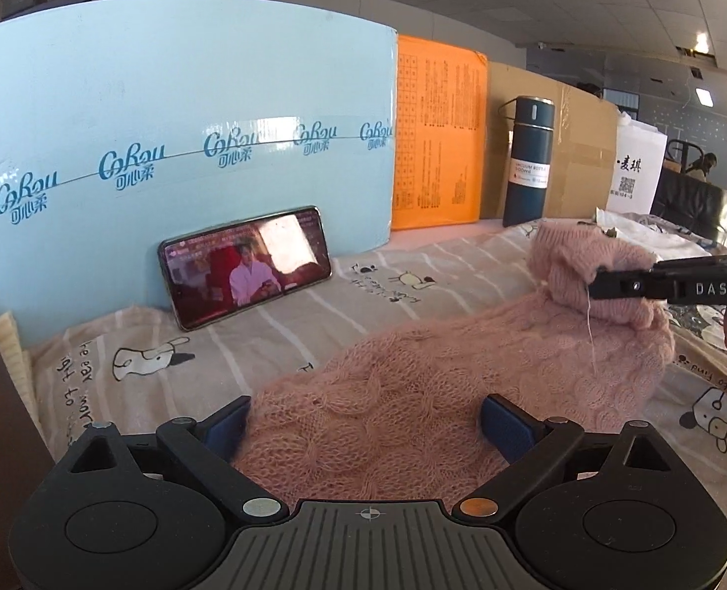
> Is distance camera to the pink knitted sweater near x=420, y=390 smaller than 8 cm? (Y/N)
N
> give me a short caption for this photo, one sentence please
a robot gripper reaches toward a pink knit garment on a cartoon-print cloth, with a phone propped up behind it.
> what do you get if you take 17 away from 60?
43
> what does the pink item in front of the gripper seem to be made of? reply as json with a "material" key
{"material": "knitted yarn"}
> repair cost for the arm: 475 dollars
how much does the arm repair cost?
475 dollars
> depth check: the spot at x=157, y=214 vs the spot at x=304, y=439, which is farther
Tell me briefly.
The spot at x=157, y=214, by depth.
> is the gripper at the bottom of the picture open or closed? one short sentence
the gripper is open, with a wide gap between its two fingers.
